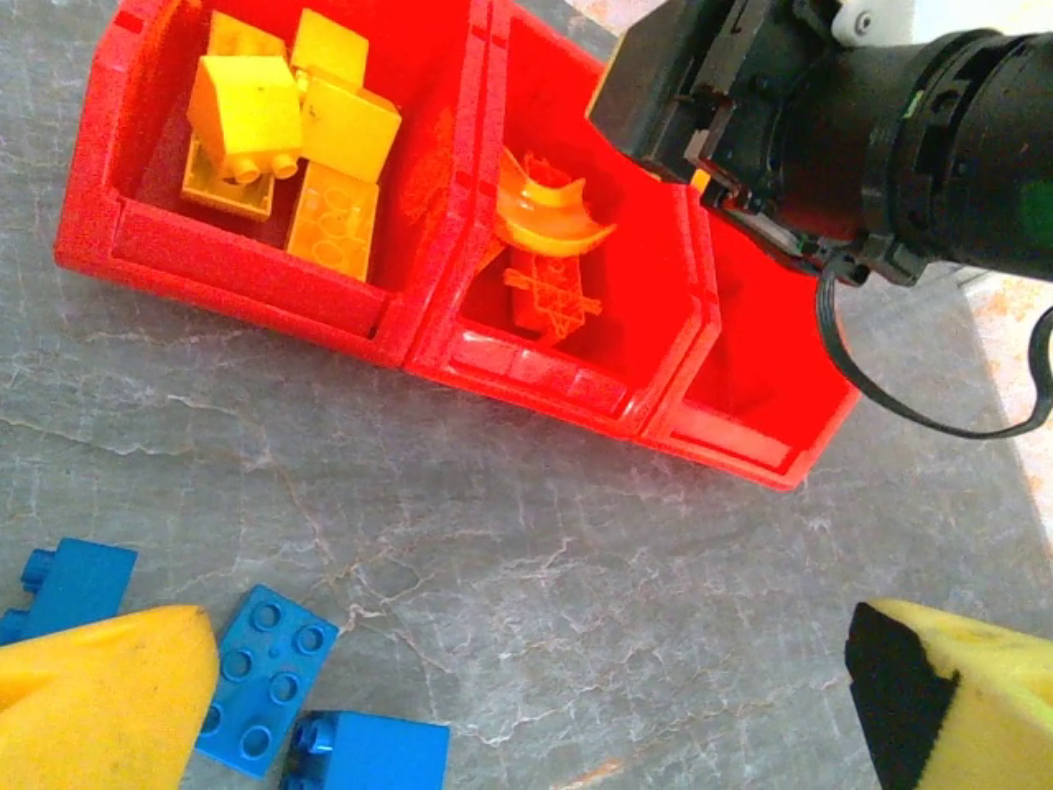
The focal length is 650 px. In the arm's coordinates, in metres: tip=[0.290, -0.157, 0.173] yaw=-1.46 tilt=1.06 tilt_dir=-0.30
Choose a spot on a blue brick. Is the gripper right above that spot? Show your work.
Blue brick: pixel (341, 749)
Spot straight below the gripper: (264, 682)
Gap right in the picture ~ 0.023 m
Gap up in the picture ~ -0.019 m
Picture right, in the arm's axes = (cos(yaw), sin(yaw)) = (cos(-1.46), sin(-1.46)) = (0.111, -0.994)
Picture up, in the arm's axes = (-sin(yaw), cos(yaw)) = (0.994, 0.111)
Move = gap right * picture right + gap up * picture up = 0.023 * (0.111, -0.994) + (-0.019) * (0.994, 0.111) = (-0.016, -0.025) m
Goal = tip + move = (0.290, -0.157) + (-0.016, -0.025) = (0.274, -0.182) m
Distance to move = sqrt((-0.016)**2 + (-0.025)**2) = 0.030 m
Lined up (within 0.02 m)? 0.030 >= 0.02, so no
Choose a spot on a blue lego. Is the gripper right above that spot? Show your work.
Blue lego: pixel (275, 645)
Spot straight below the gripper: (264, 682)
Gap right in the picture ~ 0.002 m
Gap up in the picture ~ 0.010 m
Picture right, in the arm's axes = (cos(yaw), sin(yaw)) = (cos(-1.46), sin(-1.46)) = (0.111, -0.994)
Picture up, in the arm's axes = (-sin(yaw), cos(yaw)) = (0.994, 0.111)
Move = gap right * picture right + gap up * picture up = 0.002 * (0.111, -0.994) + 0.010 * (0.994, 0.111) = (0.010, -0.001) m
Goal = tip + move = (0.290, -0.157) + (0.010, -0.001) = (0.300, -0.158) m
Distance to move = sqrt(0.010**2 + (-0.001)**2) = 0.010 m
Lined up (within 0.02 m)? 0.010 < 0.02, so yes
